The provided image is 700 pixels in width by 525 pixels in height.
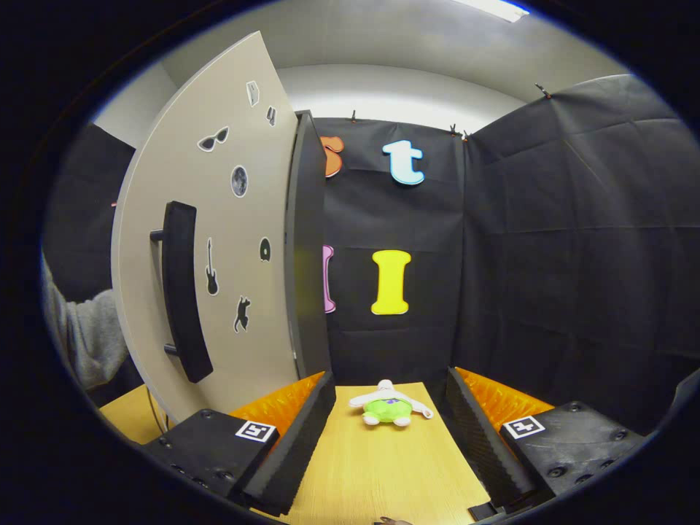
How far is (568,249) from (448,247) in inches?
21.27

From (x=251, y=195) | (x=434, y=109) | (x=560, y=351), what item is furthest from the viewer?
(x=434, y=109)

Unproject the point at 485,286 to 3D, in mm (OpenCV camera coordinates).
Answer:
(545, 108, 824)

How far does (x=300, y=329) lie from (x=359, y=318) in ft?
1.709

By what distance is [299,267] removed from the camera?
1.525 ft

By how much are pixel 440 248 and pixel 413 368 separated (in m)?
0.642

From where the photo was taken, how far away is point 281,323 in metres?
0.398

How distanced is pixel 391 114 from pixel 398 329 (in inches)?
47.85

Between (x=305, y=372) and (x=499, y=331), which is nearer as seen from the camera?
(x=305, y=372)

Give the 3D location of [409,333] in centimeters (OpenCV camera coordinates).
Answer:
(25.2, 35.2, 94.9)

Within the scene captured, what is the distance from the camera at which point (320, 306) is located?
651 mm

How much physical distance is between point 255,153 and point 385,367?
1.008m

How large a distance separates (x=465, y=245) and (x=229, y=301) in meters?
0.980

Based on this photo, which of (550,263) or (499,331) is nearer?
(550,263)

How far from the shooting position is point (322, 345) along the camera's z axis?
2.111 ft

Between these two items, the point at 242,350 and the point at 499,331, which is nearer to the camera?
the point at 242,350

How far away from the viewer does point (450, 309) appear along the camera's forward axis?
96.0cm

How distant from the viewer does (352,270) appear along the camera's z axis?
0.928 metres

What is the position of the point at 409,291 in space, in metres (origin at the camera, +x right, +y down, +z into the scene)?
(0.247, 0.137, 0.947)

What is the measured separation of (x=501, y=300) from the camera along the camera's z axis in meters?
0.734

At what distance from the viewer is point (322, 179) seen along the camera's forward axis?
66.1 cm

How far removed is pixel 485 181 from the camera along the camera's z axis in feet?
2.734

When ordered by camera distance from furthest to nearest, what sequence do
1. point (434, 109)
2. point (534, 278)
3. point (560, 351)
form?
point (434, 109)
point (534, 278)
point (560, 351)
